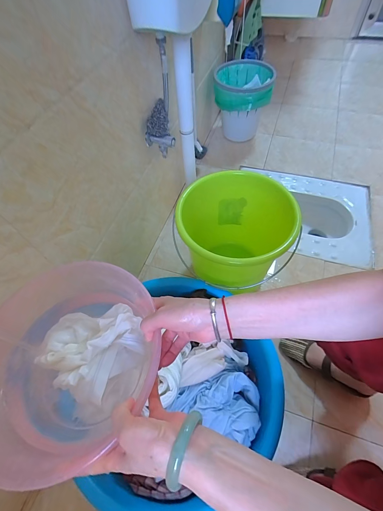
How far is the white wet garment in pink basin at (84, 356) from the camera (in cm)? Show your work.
Opposite edges: (53, 386), (141, 320)
True size ≈ 18.3 cm
Size in the image = √((141 - 53)² + (386 - 320)²) = 110 px
Focal length ≈ 250 px
Depth = focal length · true size / size in the image = 250 · 18.3 / 110 = 41.6 cm
